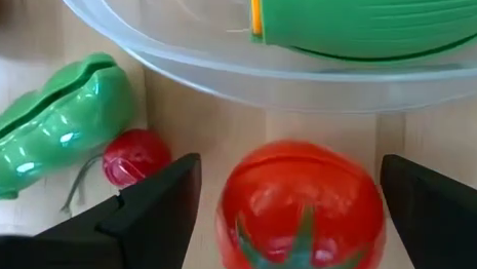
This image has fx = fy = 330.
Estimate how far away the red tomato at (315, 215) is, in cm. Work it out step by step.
Actual size ≈ 5.0 cm
Endpoints: (216, 215), (384, 215)
Size in pixels = 384 − 216 = 168 px
Depth = focal length × actual size / size in pixels = 330 × 5.0 / 168 = 9.8 cm
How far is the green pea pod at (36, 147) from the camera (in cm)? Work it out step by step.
Actual size ≈ 2.8 cm
Endpoints: (10, 105), (51, 171)
Size in pixels = √((51 − 10)² + (171 − 105)²) = 78 px
Depth = focal length × actual size / size in pixels = 330 × 2.8 / 78 = 11.8 cm
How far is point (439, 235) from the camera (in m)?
0.077
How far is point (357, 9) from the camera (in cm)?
8.3
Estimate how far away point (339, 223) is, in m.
0.090
